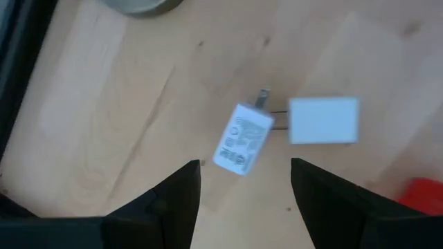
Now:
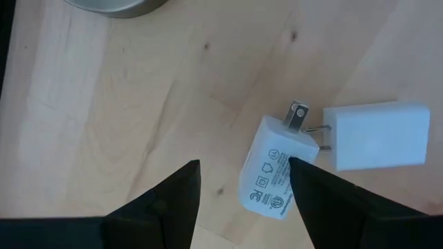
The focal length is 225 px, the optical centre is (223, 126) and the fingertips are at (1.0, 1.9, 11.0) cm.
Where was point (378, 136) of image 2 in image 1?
[321, 117]
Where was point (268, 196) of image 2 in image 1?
[234, 154]
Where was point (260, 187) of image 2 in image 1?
[228, 146]
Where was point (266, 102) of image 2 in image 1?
[242, 89]
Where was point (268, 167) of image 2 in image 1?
[235, 130]
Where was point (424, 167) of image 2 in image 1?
[358, 147]
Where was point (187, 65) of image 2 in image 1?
[184, 57]
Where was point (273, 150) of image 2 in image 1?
[238, 117]
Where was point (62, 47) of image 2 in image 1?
[88, 37]
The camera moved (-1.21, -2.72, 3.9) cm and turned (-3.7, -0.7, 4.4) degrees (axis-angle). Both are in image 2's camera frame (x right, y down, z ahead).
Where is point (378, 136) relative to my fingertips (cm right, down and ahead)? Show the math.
Match in image 1: (321, 117)
Lens distortion: small
Without the rotation = (321, 117) rotated by (3.7, 0.7, -4.4) degrees = (323, 95)
Parallax in x = 323 - 378 = -55 px
Pixels from centre = 323 - 223 = 100 px
Depth = (focal length × move right - pixels from centre × move ahead) / parallax = (225 × (-1.21) - 100 × 3.9) / (-55) = (-272.25 - 390) / (-55) = -662.25 / (-55) = 12.0 cm
Right of the camera = (x - centre x) × depth / focal length = (378 - 223) × 12.0 / 225 = 8.3 cm
Down from the camera = (y - centre y) × depth / focal length = (136 - 126) × 12.0 / 225 = 0.5 cm
From the fingertips = (right, down, depth) - fingertips = (8.3, 0.5, 12.0) - (1.0, 1.9, 11.0) = (7.3, -1.4, 1.0) cm
Between the fingers? no
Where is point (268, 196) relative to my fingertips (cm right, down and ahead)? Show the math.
Match in image 1: (234, 154)
Lens distortion: small
Without the rotation = (234, 154) rotated by (3.7, 0.7, -4.4) degrees = (238, 138)
Parallax in y = 138 - 196 = -58 px
Pixels from centre = 138 - 126 = 12 px
Depth = (focal length × move down - pixels from centre × move ahead) / parallax = (225 × (-2.72) - 12 × 3.9) / (-58) = (-612 - 46.8) / (-58) = -658.8 / (-58) = 11.4 cm
Right of the camera = (x - centre x) × depth / focal length = (268 - 223) × 11.4 / 225 = 2.3 cm
Down from the camera = (y - centre y) × depth / focal length = (196 - 126) × 11.4 / 225 = 3.5 cm
From the fingertips = (right, down, depth) - fingertips = (2.3, 3.5, 11.4) - (1.0, 1.9, 11.0) = (1.3, 1.6, 0.4) cm
Between the fingers? maybe
